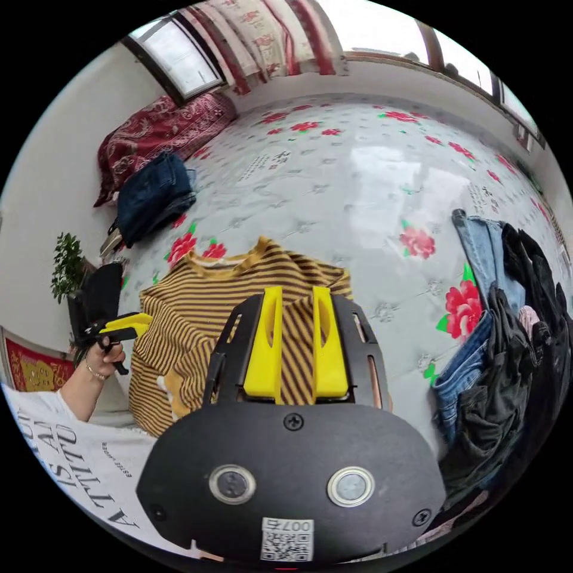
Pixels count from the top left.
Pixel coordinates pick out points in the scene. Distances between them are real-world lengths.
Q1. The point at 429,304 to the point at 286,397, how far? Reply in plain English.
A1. Approximately 29.6 cm.

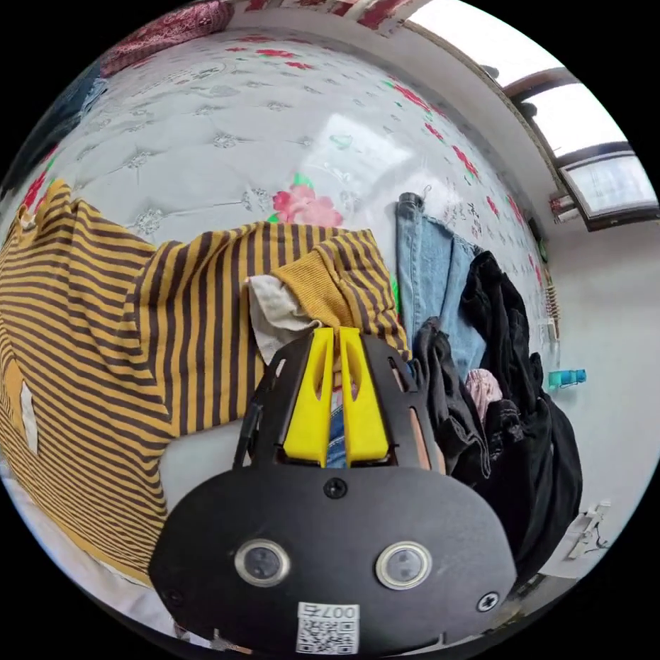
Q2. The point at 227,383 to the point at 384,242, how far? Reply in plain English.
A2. Approximately 24.9 cm.

